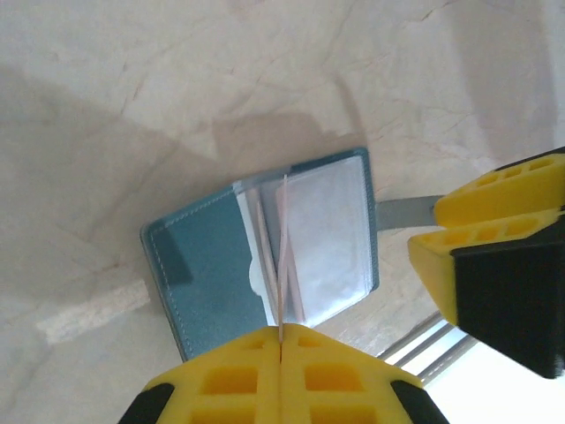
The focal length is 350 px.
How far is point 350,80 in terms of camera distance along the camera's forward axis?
0.21 meters

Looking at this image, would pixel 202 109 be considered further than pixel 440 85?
No

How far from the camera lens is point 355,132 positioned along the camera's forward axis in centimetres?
22.0

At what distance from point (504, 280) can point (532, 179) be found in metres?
0.07

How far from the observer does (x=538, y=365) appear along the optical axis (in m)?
0.12

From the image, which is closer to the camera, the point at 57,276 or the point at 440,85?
the point at 57,276

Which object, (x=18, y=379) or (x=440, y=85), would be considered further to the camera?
(x=440, y=85)

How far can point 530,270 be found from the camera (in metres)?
0.11

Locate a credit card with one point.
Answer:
(284, 256)

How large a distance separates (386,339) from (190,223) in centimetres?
19.5

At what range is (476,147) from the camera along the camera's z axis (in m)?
0.29

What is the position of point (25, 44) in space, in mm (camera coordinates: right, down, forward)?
(-96, -64, 131)

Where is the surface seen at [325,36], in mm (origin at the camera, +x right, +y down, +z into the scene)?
(27, -100, 196)

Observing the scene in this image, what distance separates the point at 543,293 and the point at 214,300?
0.14 metres

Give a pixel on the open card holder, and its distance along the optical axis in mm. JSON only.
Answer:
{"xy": [201, 265], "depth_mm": 171}

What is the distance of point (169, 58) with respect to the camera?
0.16 metres

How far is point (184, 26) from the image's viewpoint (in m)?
0.16

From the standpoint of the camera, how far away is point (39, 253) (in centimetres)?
14.6

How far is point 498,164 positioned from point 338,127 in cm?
18.7
